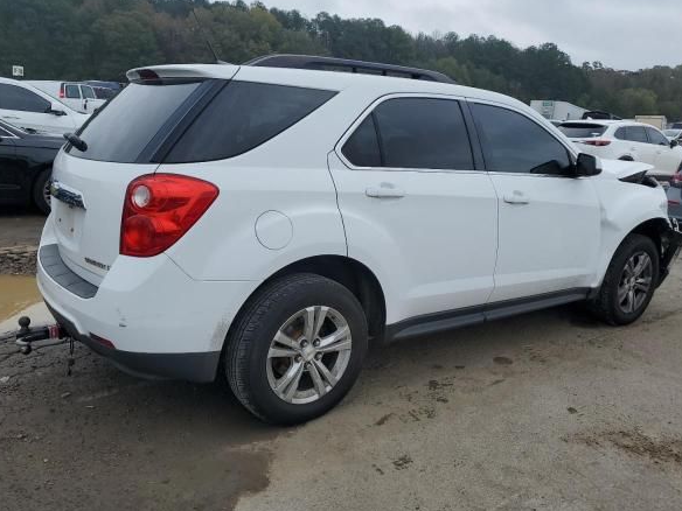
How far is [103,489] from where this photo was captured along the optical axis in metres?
2.62

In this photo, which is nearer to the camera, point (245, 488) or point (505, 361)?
point (245, 488)

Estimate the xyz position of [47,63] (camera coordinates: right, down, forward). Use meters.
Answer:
(-32.67, -21.37, 70.06)

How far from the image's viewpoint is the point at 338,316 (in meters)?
3.10

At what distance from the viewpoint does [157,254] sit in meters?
2.61

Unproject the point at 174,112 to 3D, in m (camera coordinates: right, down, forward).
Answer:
(-0.75, -0.65, 2.84)

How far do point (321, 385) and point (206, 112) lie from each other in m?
1.43

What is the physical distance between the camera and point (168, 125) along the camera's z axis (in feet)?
9.19

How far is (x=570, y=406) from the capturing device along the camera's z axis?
3.49 meters

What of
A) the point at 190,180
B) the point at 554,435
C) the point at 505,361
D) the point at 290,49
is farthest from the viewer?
the point at 290,49

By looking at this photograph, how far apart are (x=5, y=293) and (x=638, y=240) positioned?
5.09 metres

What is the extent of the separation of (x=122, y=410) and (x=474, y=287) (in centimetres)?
206

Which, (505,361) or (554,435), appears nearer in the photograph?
(554,435)

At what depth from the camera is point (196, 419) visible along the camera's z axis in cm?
322

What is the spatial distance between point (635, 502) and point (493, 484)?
1.92 feet

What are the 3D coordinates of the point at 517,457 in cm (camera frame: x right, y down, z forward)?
(83, 95, 295)

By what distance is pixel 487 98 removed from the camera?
3881 millimetres

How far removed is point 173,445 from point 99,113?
5.97 ft

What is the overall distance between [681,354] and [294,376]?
292 cm

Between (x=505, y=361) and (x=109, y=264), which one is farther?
(x=505, y=361)

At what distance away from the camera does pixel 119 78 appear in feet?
218

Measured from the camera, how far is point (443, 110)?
3.63 meters

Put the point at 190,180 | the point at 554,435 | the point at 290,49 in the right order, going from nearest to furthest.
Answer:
1. the point at 190,180
2. the point at 554,435
3. the point at 290,49
